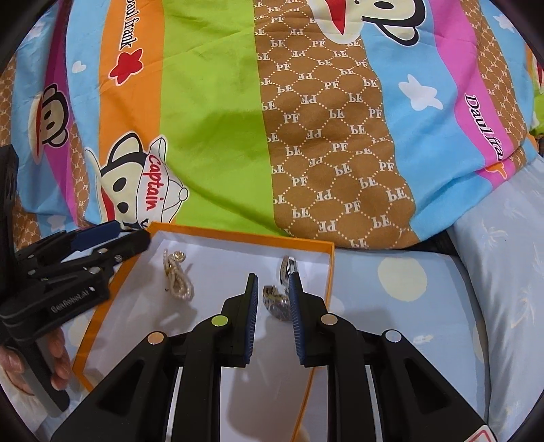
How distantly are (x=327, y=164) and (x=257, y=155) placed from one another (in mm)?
81

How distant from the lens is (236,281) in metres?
0.188

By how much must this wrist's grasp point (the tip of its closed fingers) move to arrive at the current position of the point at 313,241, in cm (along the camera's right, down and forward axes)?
(3.2, -2.6, 4.3)

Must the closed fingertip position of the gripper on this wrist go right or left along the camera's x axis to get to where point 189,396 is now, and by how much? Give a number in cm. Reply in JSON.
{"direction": "left", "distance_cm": 2.3}

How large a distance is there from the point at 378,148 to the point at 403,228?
0.286 feet

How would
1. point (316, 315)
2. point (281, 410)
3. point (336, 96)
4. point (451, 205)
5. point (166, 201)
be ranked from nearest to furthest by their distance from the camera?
1. point (316, 315)
2. point (281, 410)
3. point (451, 205)
4. point (336, 96)
5. point (166, 201)

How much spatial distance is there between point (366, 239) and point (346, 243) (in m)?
0.020

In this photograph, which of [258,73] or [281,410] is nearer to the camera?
[281,410]

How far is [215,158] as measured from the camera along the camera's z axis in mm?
240

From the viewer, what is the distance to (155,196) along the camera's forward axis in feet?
0.872

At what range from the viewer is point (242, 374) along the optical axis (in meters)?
0.129

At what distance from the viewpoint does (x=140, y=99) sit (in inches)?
8.77

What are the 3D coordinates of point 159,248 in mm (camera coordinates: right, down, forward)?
(-138, 24, 229)

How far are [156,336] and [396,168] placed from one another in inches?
8.89

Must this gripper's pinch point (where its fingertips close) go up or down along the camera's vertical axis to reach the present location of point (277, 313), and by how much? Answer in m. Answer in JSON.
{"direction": "down", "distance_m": 0.030}

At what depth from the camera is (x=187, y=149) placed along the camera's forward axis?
23.9cm

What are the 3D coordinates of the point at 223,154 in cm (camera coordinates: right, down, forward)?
(-5.9, -8.9, 23.8)

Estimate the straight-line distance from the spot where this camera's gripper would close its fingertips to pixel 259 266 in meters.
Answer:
0.067

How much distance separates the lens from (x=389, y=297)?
154 millimetres

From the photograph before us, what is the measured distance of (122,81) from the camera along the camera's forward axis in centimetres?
20.6

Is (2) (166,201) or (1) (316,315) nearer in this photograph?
(1) (316,315)

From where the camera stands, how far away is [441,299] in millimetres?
138

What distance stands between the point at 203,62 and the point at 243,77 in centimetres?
6.9

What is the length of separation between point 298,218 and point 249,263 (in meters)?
0.067

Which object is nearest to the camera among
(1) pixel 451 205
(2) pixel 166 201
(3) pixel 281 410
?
(3) pixel 281 410

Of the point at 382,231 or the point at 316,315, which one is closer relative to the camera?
the point at 316,315

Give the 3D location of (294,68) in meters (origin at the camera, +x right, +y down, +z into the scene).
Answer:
(0.025, -0.190, 0.197)
